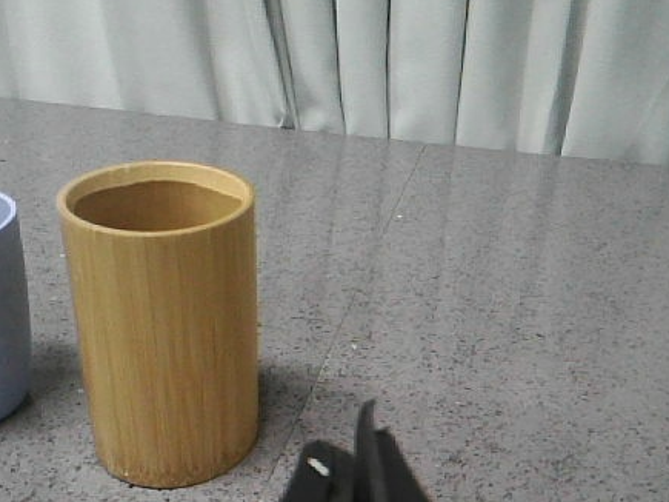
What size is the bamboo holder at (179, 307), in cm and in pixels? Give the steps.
True size ≈ 15.1 cm
Edge pixels: (149, 162), (198, 481)
Size in the image = sqrt((198 - 149)^2 + (481 - 162)^2) = 323 px
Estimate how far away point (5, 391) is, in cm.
38.4
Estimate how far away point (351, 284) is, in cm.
52.9
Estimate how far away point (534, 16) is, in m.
0.743
